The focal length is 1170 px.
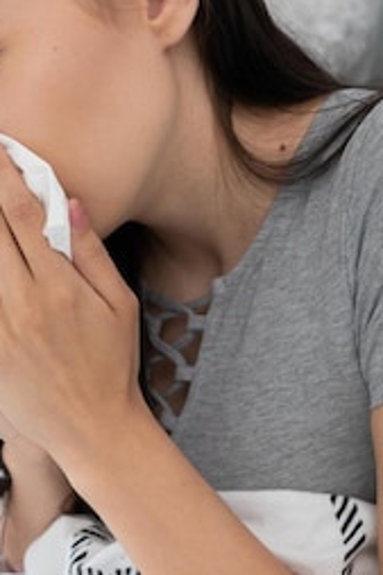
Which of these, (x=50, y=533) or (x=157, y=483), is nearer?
(x=157, y=483)

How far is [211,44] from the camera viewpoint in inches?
34.0

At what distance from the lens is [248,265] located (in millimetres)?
816

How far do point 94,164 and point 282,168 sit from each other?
15 centimetres

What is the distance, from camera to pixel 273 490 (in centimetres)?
78

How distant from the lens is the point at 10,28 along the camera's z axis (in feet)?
2.33

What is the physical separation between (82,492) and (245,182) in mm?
271

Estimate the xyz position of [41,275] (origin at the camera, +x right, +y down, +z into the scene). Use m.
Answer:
(-0.09, -0.01, 0.71)

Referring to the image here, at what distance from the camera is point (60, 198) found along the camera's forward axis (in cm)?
71

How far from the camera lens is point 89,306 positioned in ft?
2.35

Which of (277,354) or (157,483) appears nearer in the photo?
(157,483)

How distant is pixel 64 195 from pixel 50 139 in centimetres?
4

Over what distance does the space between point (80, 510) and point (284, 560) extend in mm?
258

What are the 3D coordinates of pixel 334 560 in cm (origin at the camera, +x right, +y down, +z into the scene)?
(8, 16, 70)

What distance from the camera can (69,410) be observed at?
69 cm

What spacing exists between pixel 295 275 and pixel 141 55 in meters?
0.18

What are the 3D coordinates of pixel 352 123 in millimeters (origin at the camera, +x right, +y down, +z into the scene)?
(106, -109, 785)

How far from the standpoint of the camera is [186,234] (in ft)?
2.94

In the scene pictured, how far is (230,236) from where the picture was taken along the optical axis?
0.86 meters

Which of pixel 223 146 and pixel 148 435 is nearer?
pixel 148 435

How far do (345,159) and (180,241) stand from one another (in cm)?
18
